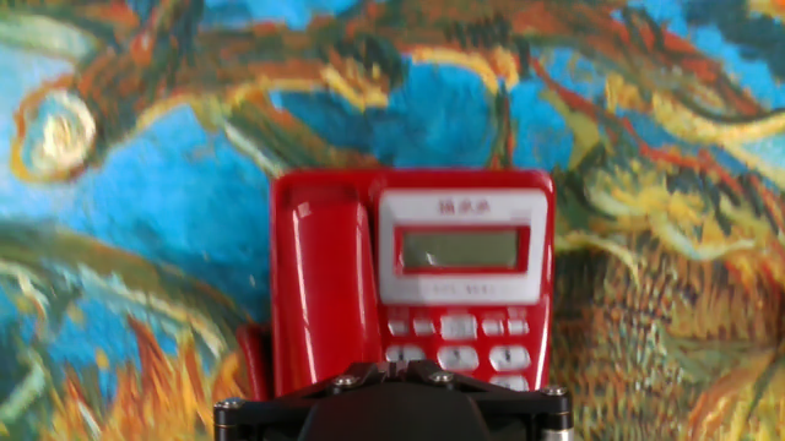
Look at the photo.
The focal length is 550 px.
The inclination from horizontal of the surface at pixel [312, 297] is 14°.
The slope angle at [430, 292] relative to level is 12°.
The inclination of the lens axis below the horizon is 89°.
